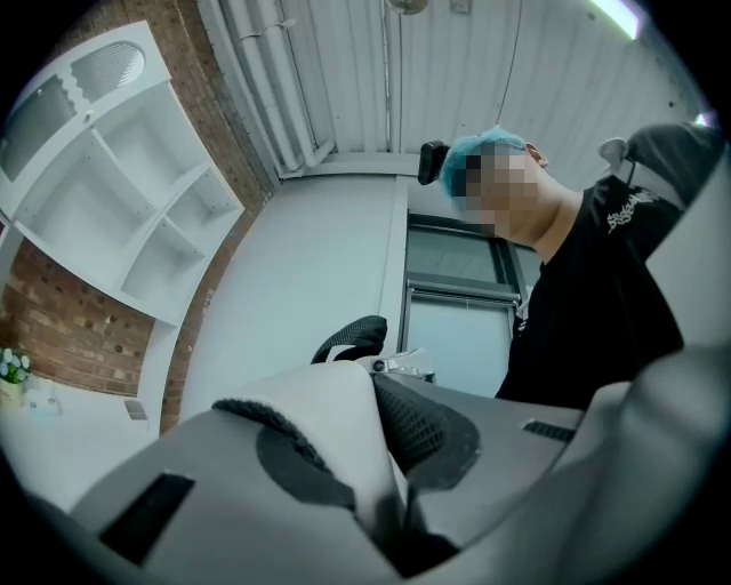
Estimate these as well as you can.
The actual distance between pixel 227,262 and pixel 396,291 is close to 110.6cm.
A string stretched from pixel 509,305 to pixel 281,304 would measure 147.2cm.
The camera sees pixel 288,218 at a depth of 112.2cm.
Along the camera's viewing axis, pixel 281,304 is 83.3cm out.
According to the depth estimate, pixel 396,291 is 79.9cm from the camera.
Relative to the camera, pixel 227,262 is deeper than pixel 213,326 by 17.5cm.
